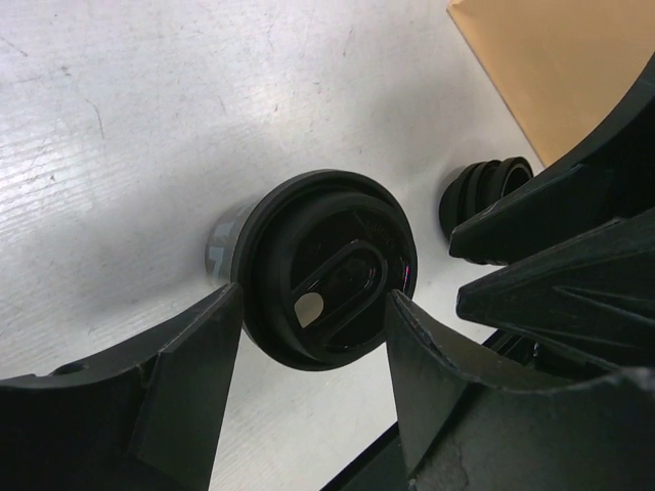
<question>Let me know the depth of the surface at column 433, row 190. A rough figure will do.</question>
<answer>34 cm</answer>
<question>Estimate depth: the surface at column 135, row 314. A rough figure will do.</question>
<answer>22 cm</answer>
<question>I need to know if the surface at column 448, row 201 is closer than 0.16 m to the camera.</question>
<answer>nope</answer>
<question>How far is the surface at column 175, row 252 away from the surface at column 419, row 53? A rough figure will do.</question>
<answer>25 cm</answer>
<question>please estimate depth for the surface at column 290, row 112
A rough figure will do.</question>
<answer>27 cm</answer>
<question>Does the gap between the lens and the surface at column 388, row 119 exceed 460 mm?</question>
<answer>nope</answer>
